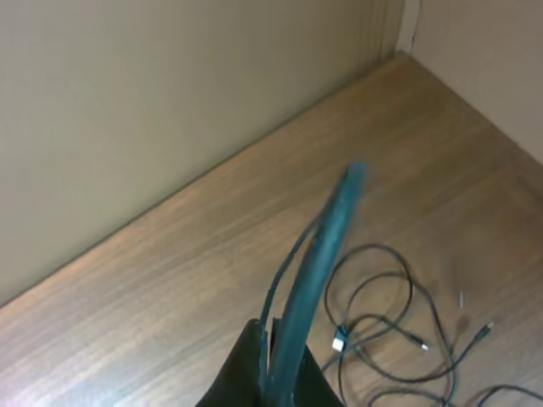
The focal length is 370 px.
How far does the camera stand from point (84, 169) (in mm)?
483

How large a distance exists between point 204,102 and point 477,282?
0.439 m

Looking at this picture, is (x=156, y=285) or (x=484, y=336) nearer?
(x=484, y=336)

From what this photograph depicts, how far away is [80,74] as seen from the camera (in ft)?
1.260

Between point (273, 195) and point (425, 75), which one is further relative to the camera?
point (425, 75)

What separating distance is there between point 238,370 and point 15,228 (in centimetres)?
54.9

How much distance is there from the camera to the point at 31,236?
523 mm

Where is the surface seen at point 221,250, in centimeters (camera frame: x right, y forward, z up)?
(-7.6, 56.0, -7.1)

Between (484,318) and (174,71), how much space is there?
49.4cm

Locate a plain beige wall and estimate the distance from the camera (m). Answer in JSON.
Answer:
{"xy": [84, 135], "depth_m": 0.444}

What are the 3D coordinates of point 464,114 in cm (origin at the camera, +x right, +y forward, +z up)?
(30.7, 57.8, 14.1)

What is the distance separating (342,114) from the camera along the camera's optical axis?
2.031ft

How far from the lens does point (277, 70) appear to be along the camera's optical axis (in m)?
0.543

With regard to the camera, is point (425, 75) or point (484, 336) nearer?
point (484, 336)

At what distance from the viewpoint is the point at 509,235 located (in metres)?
0.492

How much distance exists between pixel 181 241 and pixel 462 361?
41.9cm

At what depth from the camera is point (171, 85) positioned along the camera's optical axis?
1.510 feet

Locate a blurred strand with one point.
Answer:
[322,244]

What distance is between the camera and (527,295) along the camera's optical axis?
0.460 m
